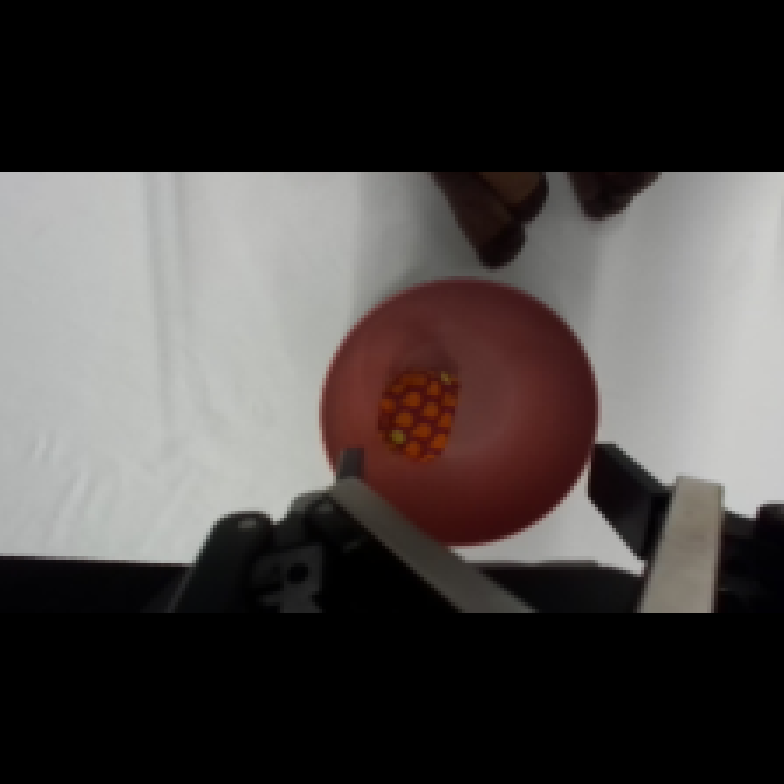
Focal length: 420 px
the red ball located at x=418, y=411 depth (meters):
0.30
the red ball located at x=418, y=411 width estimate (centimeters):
5
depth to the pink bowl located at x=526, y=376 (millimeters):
302
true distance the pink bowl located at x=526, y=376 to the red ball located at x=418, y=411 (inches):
3
